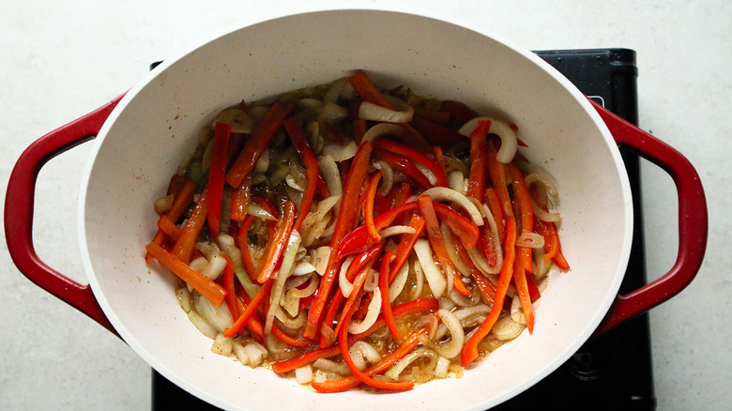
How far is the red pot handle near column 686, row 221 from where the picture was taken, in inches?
Roughly 14.5 in from the viewpoint.
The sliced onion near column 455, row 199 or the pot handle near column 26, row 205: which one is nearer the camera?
The pot handle.
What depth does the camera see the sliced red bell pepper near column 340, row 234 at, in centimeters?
About 43.1 cm from the camera.
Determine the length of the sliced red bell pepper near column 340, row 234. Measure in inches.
4.7 in, roughly.
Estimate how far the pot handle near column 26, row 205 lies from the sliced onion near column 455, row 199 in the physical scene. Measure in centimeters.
Roughly 22.5 cm.
